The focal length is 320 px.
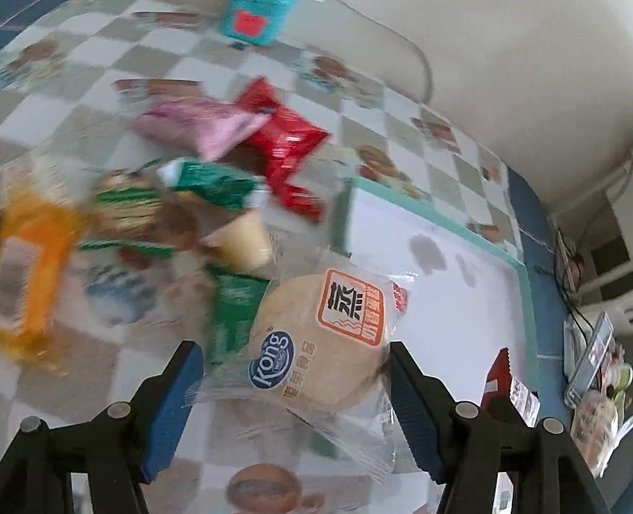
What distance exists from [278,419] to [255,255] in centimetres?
11.5

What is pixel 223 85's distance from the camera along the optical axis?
0.990 ft

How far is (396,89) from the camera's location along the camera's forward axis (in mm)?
460

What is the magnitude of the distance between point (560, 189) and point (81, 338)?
89.1 centimetres

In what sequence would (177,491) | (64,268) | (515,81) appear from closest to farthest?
(177,491), (64,268), (515,81)

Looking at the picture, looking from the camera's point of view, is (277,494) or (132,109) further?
(132,109)

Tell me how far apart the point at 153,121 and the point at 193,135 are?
0.052 metres

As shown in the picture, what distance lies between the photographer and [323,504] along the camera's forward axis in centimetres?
18.6

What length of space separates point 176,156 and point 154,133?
3.0 cm

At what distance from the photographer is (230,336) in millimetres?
185

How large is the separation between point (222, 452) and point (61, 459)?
0.485 feet

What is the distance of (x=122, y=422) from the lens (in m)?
0.062

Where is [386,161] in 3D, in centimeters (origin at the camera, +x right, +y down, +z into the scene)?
(8.4, -11.3, 36.7)

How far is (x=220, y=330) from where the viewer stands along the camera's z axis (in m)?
0.183

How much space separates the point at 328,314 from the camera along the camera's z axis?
109mm

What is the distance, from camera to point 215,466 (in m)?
0.169

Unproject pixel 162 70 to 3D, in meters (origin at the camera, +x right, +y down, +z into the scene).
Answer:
(-0.160, -0.202, 0.274)

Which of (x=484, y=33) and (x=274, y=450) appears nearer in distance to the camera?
(x=274, y=450)

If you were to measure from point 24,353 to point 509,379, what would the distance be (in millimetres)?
307

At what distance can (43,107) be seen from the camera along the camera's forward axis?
0.644 ft

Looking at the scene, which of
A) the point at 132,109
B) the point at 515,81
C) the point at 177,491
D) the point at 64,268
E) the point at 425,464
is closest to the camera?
the point at 425,464

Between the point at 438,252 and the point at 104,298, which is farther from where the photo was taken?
the point at 438,252

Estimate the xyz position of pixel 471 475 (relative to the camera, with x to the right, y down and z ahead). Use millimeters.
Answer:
(34, 46, 52)
